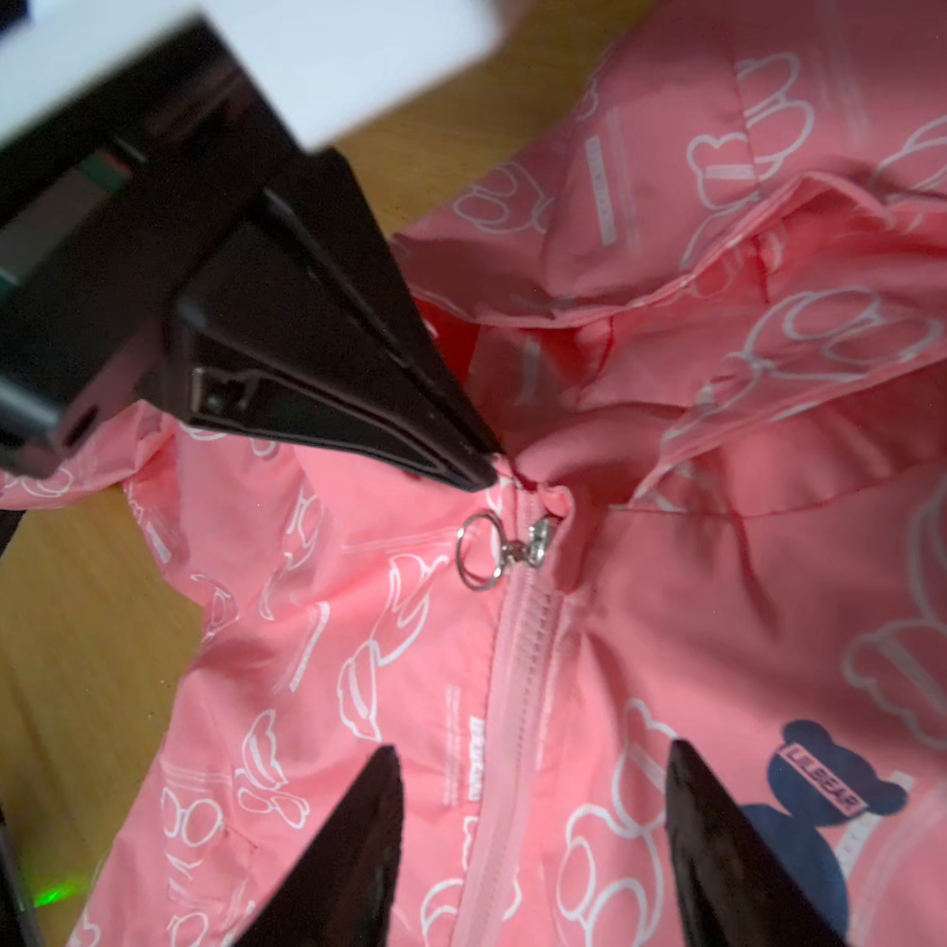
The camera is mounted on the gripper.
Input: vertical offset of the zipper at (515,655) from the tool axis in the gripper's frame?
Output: down 1.1 inches
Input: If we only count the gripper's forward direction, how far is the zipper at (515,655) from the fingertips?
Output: 2.2 inches
